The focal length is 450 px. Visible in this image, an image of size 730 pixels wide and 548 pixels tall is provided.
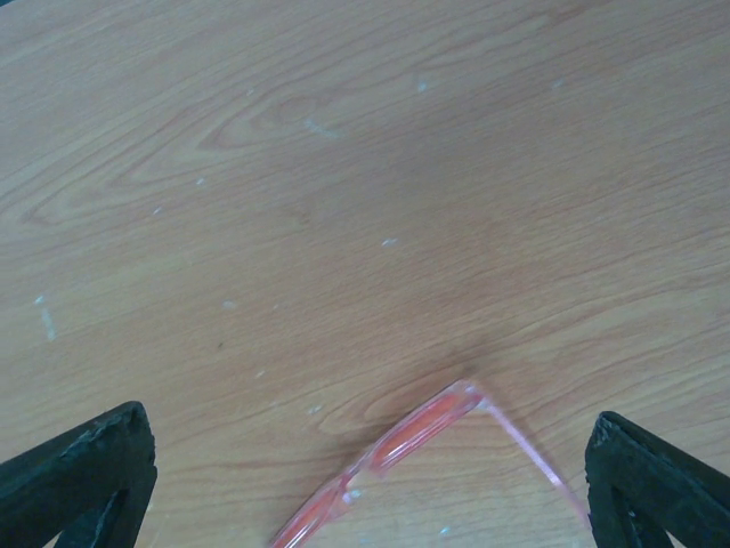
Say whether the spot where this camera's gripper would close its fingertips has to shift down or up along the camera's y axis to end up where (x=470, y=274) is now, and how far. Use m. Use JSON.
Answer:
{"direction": "up", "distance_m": 0.031}

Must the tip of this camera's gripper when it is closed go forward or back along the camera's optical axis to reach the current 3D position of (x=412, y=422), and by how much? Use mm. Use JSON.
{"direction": "forward", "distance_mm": 138}

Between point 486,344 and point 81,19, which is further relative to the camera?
point 81,19

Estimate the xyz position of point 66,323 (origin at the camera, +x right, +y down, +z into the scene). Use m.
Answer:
(-0.196, 0.034, 0.291)

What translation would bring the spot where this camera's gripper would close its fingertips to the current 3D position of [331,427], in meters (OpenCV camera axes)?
(-0.020, 0.052, 0.147)

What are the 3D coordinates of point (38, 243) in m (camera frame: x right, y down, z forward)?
(-0.228, -0.020, 0.308)

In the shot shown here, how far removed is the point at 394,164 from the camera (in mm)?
265

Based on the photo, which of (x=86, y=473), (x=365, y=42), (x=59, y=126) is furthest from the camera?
(x=59, y=126)

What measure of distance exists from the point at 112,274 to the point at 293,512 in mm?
187

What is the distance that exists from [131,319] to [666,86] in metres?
0.34

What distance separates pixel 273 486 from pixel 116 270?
6.70 inches

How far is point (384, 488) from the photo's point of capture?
0.23 meters

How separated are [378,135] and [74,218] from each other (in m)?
0.22

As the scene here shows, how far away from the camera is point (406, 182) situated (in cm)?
26.1

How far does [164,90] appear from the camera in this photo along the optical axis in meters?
0.31

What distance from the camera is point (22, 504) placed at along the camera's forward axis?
6.1 cm

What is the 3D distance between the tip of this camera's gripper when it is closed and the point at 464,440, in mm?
151

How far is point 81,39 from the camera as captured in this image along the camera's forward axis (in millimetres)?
337

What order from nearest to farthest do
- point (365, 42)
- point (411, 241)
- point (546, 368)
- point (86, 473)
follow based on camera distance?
1. point (86, 473)
2. point (546, 368)
3. point (411, 241)
4. point (365, 42)

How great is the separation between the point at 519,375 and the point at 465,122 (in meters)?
0.14

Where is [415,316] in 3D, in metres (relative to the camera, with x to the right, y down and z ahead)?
(0.028, 0.025, 0.245)

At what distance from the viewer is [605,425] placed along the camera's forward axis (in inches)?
3.42

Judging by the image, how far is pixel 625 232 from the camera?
0.23m

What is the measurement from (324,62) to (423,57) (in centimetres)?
6.4

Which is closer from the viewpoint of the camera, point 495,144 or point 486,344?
point 486,344

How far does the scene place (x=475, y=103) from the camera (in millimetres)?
262

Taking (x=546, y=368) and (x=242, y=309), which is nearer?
(x=546, y=368)
